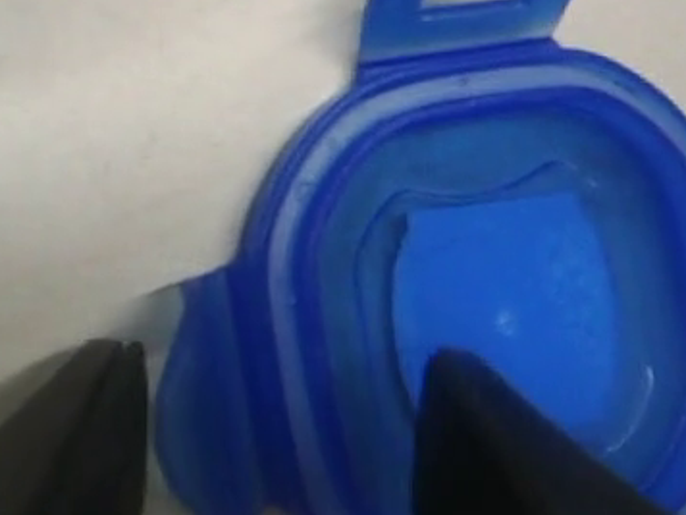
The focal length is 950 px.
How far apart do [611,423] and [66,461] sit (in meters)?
0.091

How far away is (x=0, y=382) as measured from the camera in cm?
12.0

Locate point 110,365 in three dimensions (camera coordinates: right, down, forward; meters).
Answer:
(-0.026, 0.012, 0.106)

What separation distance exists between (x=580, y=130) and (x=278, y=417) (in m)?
0.065

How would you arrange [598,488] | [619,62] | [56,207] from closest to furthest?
[598,488] → [56,207] → [619,62]

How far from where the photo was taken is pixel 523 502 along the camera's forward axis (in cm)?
8.2

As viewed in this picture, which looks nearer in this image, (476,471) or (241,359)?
(476,471)

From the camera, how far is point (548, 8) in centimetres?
14.5

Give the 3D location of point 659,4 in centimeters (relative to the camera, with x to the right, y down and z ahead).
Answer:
(5.2, -4.2, 15.9)

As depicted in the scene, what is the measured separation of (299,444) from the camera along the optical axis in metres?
0.125

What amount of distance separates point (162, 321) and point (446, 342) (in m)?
0.041

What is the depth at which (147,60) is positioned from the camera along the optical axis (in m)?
0.128

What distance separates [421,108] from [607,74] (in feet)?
0.109

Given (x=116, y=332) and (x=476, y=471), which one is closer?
(x=476, y=471)

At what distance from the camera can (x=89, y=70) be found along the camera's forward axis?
0.410 feet

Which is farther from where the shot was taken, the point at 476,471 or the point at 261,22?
the point at 261,22

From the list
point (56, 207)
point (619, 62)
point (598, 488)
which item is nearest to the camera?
point (598, 488)

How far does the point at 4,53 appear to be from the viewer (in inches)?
4.77

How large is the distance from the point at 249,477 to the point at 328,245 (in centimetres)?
3.3

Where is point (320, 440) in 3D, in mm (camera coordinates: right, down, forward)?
(-3, 24, 126)

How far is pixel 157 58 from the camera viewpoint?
128 millimetres

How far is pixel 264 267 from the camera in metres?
0.127
